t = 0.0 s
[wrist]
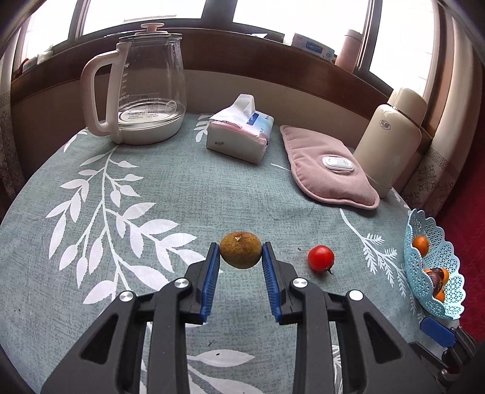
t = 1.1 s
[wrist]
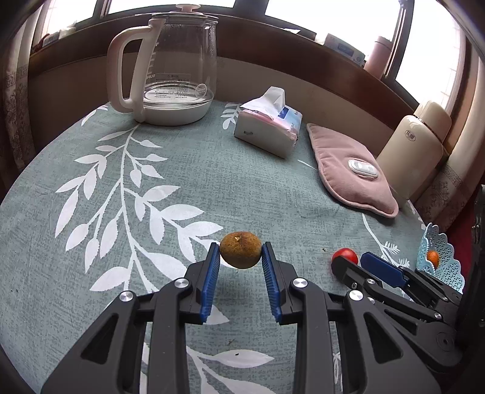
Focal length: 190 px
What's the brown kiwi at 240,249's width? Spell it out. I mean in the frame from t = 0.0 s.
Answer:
Three centimetres.
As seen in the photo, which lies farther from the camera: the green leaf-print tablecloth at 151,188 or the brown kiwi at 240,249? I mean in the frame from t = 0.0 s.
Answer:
The green leaf-print tablecloth.
